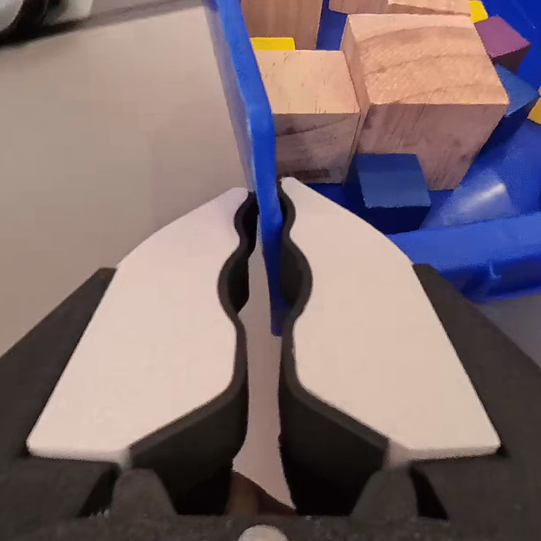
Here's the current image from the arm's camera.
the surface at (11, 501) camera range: 0.060 metres.
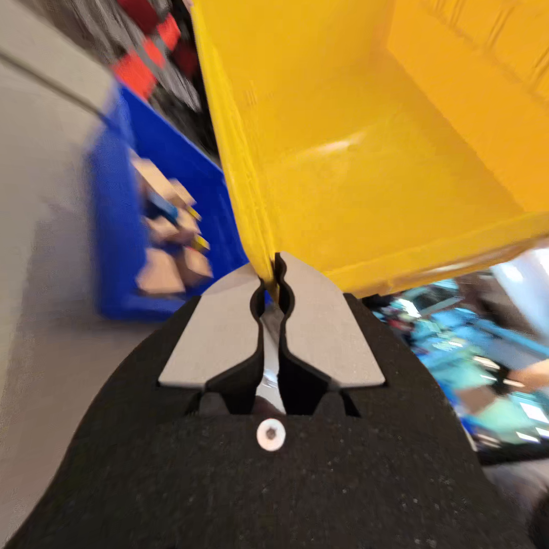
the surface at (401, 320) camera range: 4.333 metres.
